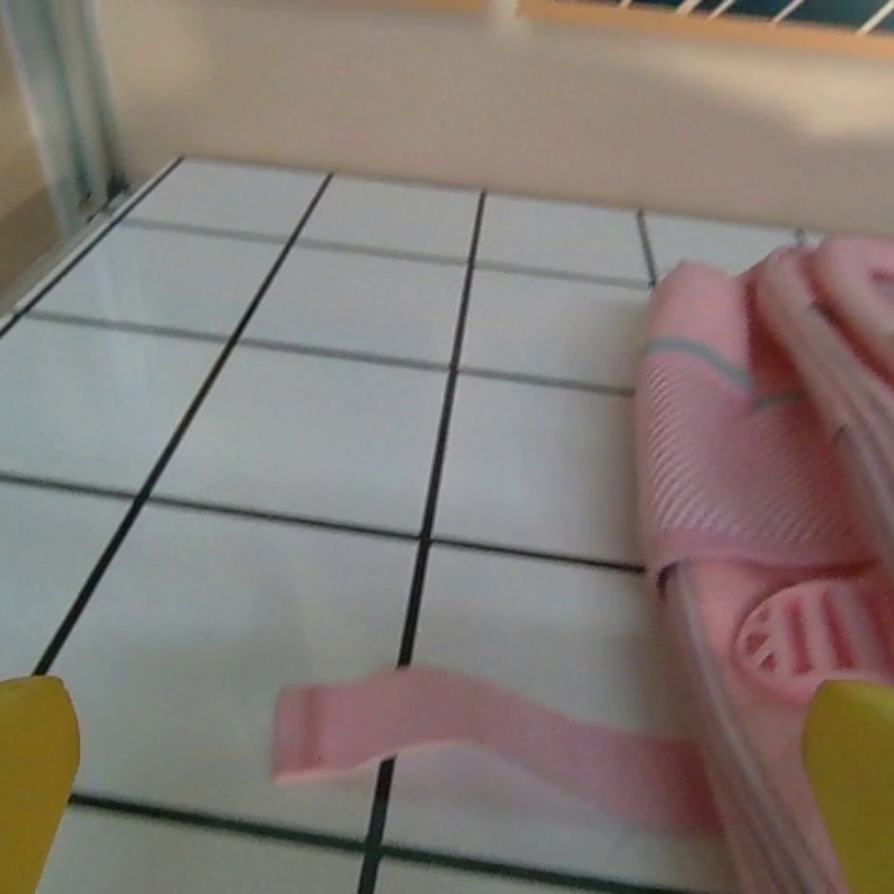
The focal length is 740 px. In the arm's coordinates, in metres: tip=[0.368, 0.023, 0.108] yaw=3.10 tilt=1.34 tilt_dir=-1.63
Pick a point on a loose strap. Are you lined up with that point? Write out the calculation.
Loose strap: at (470, 727)
Going straight down, the gripper lands: below the picture
Error right in the picture ≈ 0.018 m
Error up in the picture ≈ 0.056 m
Picture right, in the arm's axes = (cos(yaw), sin(yaw)) = (cos(3.10), sin(3.10)) = (-0.999, 0.042)
Picture up, in the arm's axes = (-sin(yaw), cos(yaw)) = (-0.042, -0.999)
Move = error right * picture right + error up * picture up = 0.018 * (-0.999, 0.042) + 0.056 * (-0.042, -0.999) = (-0.020, -0.055) m
Goal = tip + move = (0.368, 0.023) + (-0.020, -0.055) = (0.348, -0.032) m
Length of the move = sqrt((-0.020)^2 + (-0.055)^2) = 0.059 m
Lined up (within 0.02 m)? 0.059 >= 0.02, so no
